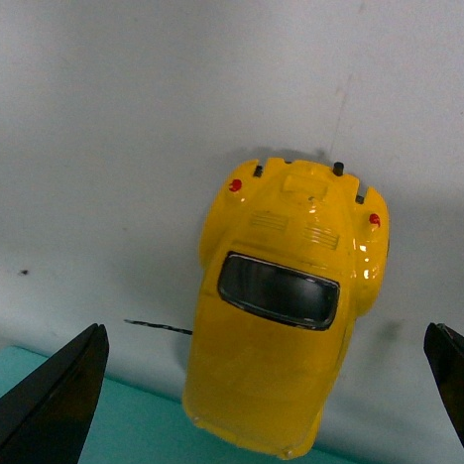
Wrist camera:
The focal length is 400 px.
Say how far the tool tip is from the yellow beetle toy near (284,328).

15mm

